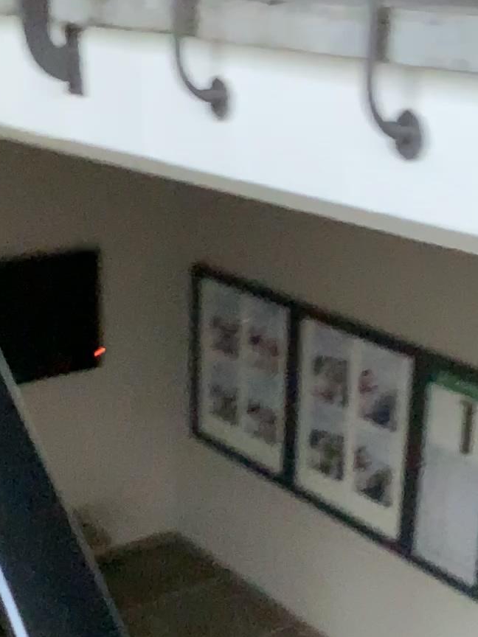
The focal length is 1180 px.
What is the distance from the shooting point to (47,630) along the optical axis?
507 mm

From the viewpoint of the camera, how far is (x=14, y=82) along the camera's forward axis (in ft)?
5.69

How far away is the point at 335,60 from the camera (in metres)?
1.21

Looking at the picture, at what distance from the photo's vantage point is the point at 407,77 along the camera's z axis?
45.6 inches

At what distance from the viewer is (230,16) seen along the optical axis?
1297 mm

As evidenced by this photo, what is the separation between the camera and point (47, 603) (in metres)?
0.51

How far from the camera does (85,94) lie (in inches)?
63.1

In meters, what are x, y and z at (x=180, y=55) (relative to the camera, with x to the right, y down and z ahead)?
(-0.07, -0.31, 1.42)

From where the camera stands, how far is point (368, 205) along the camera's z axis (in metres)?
1.26

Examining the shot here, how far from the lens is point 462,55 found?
1.08m
